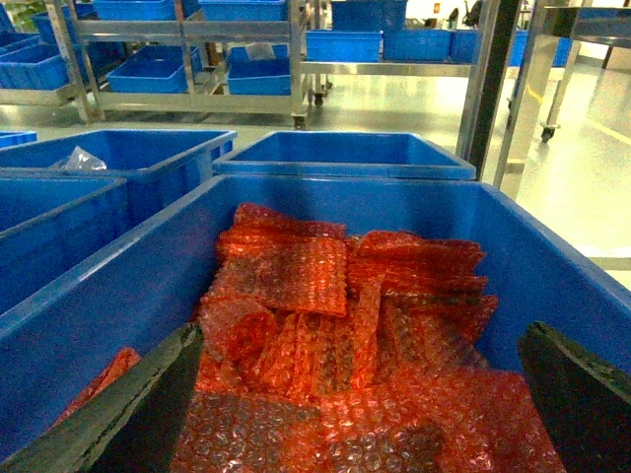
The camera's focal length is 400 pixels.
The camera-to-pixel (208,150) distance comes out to seventy-eight centimetres.
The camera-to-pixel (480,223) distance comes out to forty-eight centimetres.
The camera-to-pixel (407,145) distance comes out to ninety-four centimetres.
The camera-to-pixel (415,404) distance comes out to twenty-four centimetres.
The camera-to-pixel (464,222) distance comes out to fifty-one centimetres.
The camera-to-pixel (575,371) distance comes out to eight centimetres.
